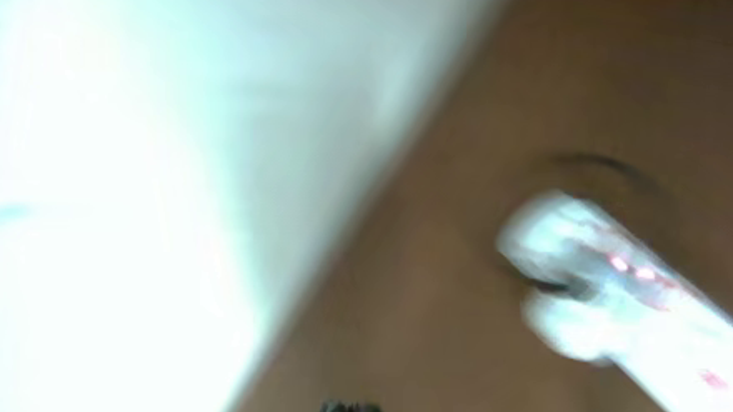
the spot at pixel (327,359) depth: 62.2 cm.
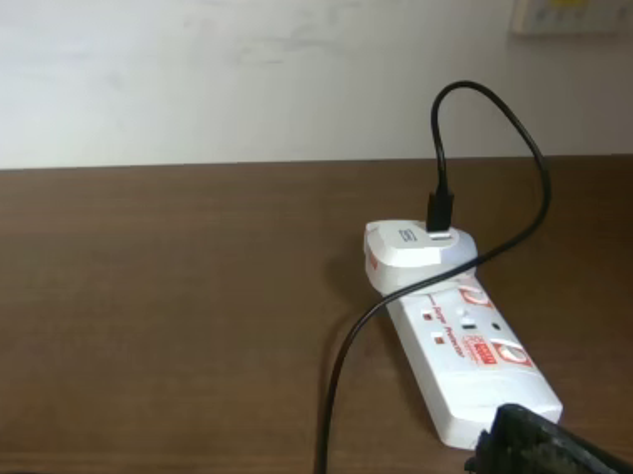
the spot at pixel (126,386) depth: 31.5 cm.
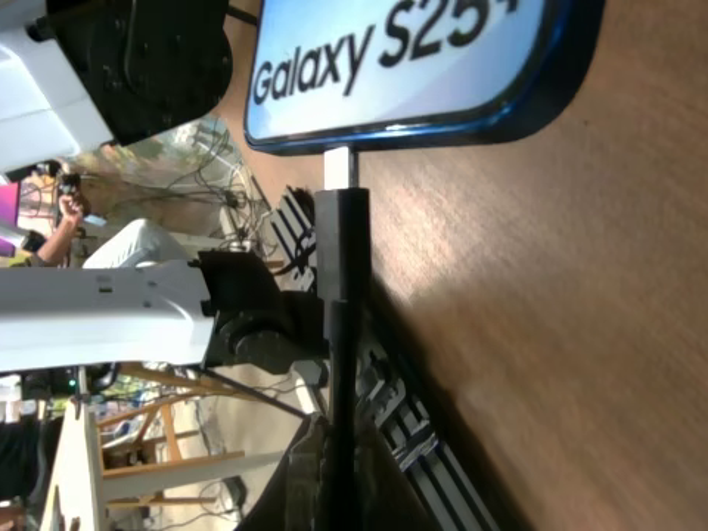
the spot at pixel (207,303) depth: 33.3 cm.
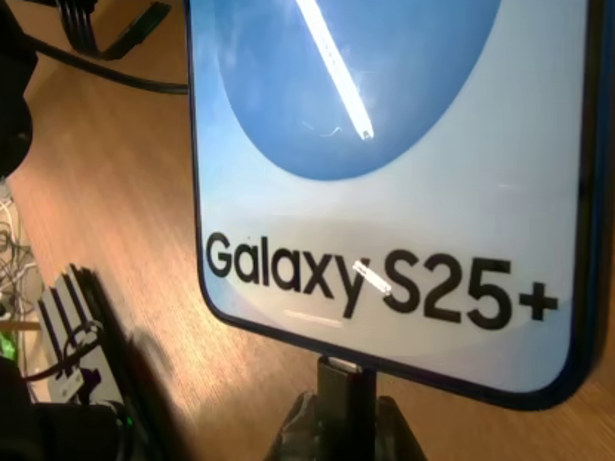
the spot at pixel (116,217) depth: 54.1 cm.
